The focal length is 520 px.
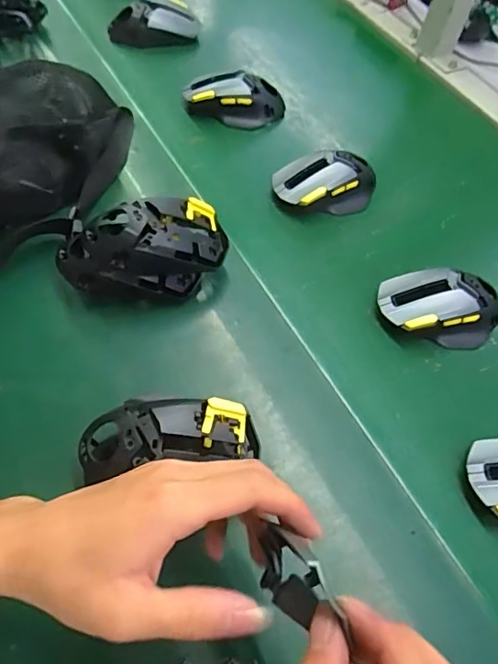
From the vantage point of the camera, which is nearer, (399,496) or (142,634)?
(142,634)

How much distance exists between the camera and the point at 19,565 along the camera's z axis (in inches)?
9.23

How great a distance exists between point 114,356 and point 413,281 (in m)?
0.269

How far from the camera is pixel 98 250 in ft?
1.364

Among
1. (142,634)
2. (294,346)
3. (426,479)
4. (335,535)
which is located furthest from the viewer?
(294,346)

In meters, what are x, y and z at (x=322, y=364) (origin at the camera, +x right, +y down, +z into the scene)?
(0.063, 0.028, 0.447)

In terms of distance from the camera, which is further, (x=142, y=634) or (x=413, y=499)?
(x=413, y=499)

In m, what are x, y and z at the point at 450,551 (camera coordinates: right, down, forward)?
(0.144, 0.156, 0.369)

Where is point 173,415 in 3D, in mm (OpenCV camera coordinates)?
(-49, 54, 335)

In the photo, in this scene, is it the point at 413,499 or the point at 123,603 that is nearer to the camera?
the point at 123,603

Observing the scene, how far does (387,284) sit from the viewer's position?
472 mm

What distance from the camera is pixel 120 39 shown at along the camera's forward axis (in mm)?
678

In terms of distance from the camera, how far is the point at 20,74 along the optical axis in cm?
49.6

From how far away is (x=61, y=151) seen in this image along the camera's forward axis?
490mm

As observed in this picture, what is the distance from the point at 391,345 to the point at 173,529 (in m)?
0.290

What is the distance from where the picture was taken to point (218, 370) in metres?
0.425

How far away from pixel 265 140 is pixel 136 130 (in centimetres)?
14.8

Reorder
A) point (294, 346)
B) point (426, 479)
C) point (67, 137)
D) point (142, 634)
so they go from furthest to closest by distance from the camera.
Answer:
point (67, 137)
point (294, 346)
point (426, 479)
point (142, 634)

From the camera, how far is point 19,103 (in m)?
0.480

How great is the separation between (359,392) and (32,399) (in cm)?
26.4

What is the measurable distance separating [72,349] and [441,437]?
310 mm

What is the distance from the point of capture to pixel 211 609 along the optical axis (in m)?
0.227

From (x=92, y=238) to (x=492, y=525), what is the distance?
0.377 m
